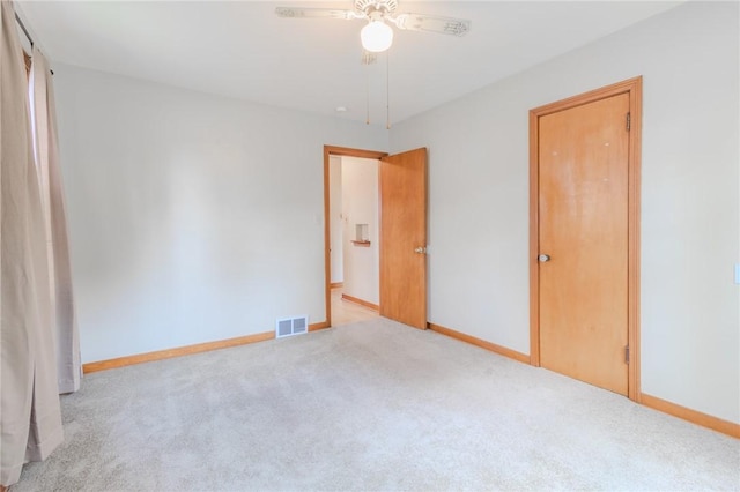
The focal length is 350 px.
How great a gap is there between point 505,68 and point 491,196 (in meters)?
1.11

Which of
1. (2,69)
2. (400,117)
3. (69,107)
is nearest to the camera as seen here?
(2,69)

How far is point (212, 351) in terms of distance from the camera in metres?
3.51

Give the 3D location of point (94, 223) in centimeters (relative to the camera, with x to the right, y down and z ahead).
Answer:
(-233, -19, 298)

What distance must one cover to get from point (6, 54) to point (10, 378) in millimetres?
1454

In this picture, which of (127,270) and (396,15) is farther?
(127,270)

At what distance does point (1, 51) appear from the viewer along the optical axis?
1567 millimetres

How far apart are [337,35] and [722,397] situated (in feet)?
10.8

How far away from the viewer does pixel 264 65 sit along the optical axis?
287 cm

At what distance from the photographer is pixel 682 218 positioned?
2.19 m

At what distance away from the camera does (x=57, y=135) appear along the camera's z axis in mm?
2680

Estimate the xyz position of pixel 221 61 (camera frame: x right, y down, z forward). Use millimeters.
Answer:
(-1181, -1465, 2811)

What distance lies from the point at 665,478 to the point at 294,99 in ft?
13.0

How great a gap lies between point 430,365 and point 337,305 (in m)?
2.71

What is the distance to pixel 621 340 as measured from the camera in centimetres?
252

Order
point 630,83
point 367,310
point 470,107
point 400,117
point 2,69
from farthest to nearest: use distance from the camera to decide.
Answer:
1. point 367,310
2. point 400,117
3. point 470,107
4. point 630,83
5. point 2,69

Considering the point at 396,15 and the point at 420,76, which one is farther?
the point at 420,76

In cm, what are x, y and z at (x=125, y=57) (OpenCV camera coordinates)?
(-189, -146, 273)

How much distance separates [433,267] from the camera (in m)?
4.14

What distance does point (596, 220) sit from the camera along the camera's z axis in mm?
2629

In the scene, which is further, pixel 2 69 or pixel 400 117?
pixel 400 117

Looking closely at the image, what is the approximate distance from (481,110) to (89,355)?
13.6 ft

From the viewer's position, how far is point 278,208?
391cm
